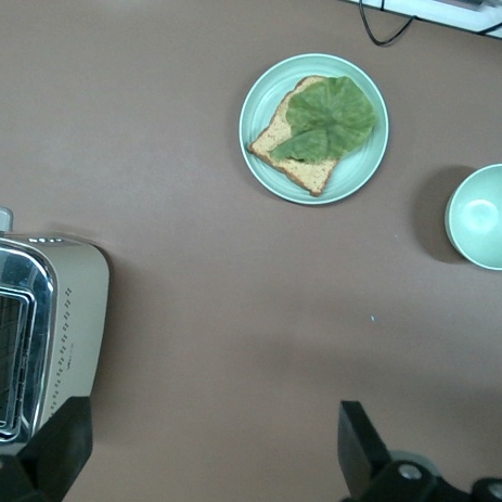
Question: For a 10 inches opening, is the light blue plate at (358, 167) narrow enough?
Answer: yes

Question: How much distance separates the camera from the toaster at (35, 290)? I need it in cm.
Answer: 43.4

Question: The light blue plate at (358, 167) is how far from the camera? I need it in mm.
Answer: 576

